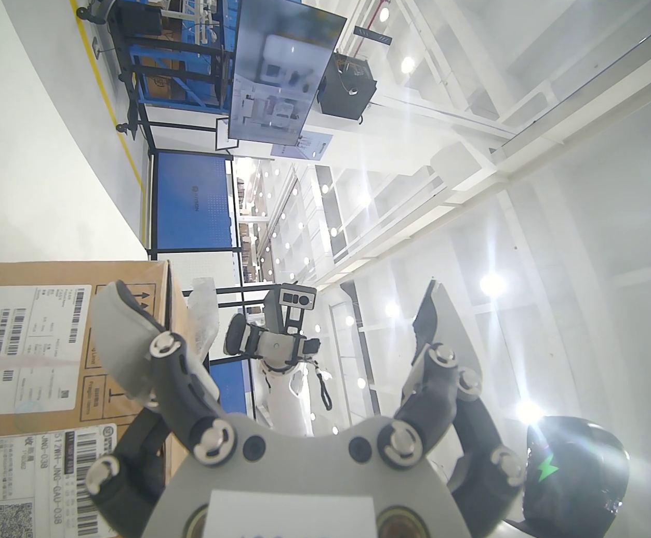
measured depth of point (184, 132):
303 cm.
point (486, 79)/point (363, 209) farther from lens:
Point (363, 209).
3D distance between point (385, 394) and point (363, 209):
382 cm.
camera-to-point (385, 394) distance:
504 cm.
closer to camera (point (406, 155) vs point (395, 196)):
Point (406, 155).
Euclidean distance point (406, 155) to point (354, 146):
100 cm.
